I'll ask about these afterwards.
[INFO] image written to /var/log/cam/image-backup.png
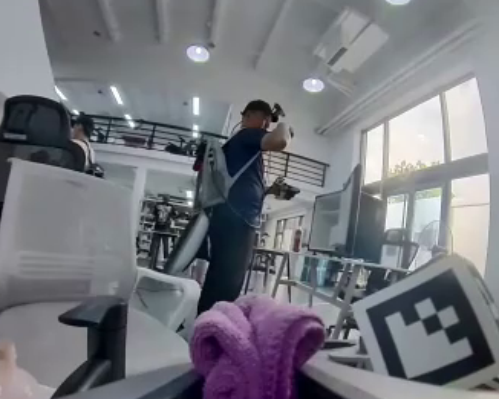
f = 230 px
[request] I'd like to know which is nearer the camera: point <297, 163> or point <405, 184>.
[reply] Point <405, 184>.
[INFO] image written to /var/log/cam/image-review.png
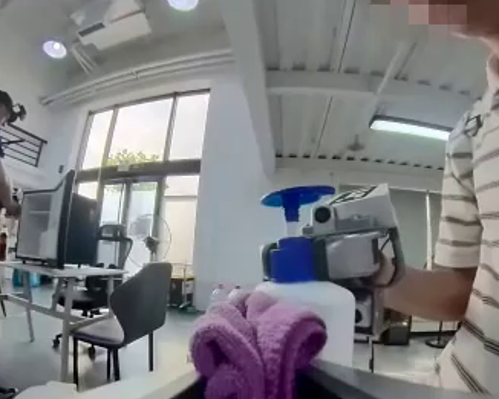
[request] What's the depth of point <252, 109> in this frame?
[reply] 2.30m.
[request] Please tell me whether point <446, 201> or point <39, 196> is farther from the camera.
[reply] Point <39, 196>.
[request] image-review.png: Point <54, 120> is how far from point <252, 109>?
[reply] 5.55m.
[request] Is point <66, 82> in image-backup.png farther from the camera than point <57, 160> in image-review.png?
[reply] Yes.
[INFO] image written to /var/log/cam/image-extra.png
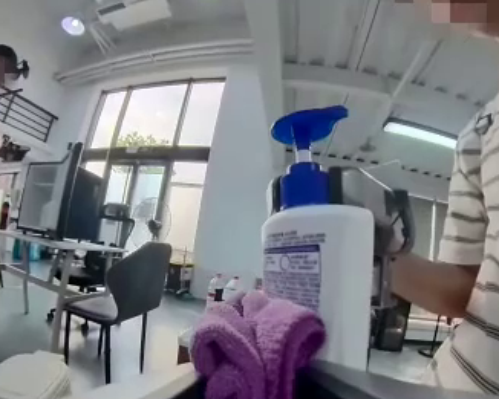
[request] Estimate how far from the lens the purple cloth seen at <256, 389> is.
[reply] 0.06m.
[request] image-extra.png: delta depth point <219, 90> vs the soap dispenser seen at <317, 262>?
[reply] 4.62m.
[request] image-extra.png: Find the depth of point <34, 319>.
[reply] 1.42m.
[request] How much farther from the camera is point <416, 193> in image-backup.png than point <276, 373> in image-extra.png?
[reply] 4.00m.
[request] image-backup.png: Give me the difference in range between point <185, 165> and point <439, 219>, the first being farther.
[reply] 2.08m.
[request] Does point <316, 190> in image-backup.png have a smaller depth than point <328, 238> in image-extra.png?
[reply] No.
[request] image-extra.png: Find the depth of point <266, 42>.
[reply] 1.59m.
